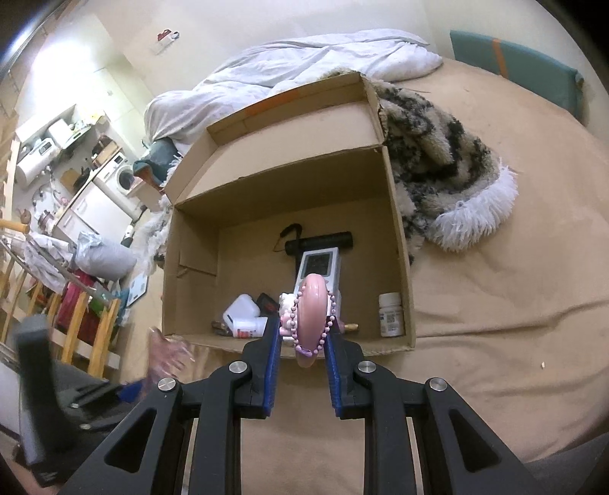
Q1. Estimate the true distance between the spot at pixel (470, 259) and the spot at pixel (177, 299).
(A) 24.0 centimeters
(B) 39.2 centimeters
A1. B

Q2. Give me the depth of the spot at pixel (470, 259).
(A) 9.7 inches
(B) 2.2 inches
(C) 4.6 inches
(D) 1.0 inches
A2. A

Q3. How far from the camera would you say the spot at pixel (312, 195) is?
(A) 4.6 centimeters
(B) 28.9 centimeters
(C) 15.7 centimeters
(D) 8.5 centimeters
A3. B

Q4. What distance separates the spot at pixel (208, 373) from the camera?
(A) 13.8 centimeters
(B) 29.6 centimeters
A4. B

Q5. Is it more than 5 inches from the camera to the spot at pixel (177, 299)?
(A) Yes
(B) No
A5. A

